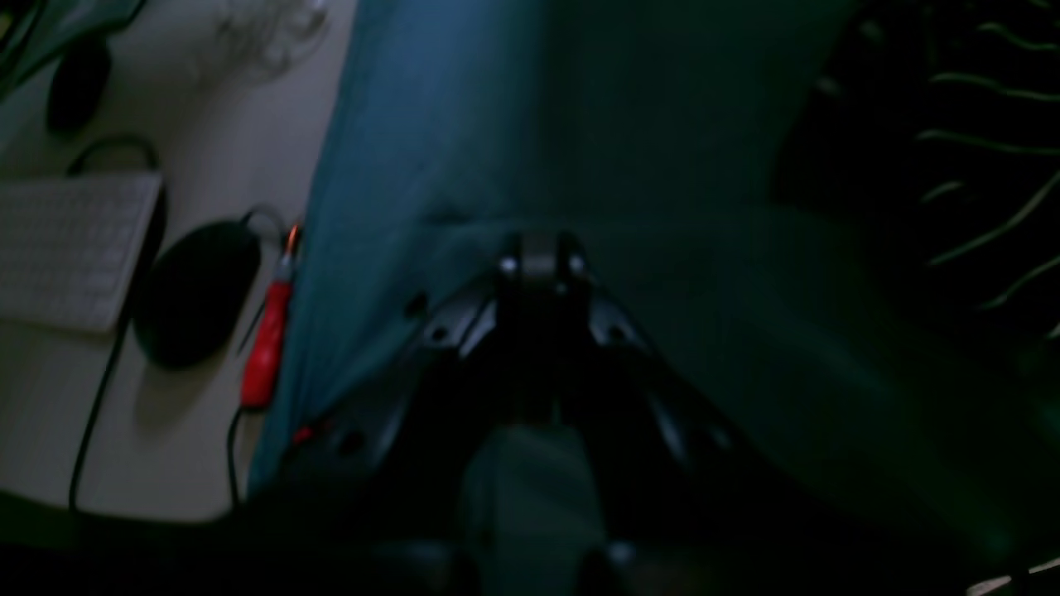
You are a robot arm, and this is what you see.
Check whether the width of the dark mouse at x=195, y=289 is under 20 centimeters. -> Yes.
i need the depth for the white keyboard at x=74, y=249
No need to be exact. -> 36 centimeters.
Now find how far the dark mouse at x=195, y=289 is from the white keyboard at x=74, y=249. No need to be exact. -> 16 centimeters.
